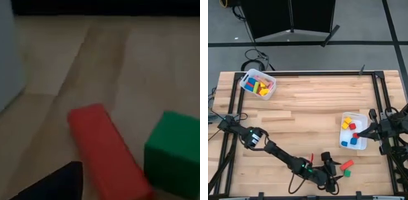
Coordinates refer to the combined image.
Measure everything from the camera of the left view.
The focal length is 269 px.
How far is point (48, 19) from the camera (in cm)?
32.8
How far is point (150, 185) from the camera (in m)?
0.144
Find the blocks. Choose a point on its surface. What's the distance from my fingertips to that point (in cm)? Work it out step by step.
Where the fingertips would meet: pixel (150, 174), depth ≈ 11.0 cm
Blocks: pixel (182, 155), depth ≈ 12.4 cm
Ahead = object depth - fingertip depth = 12.4 - 11.0 = 1.4 cm
Right of the fingertips ≈ 1.6 cm
Down from the fingertips ≈ -0.7 cm
Straight-line distance = sqrt(ahead^2 + right^2 + down^2) = sqrt(1.4^2 + 1.6^2 + (-0.7)^2) = 2.2 cm
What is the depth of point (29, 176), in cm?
15.3
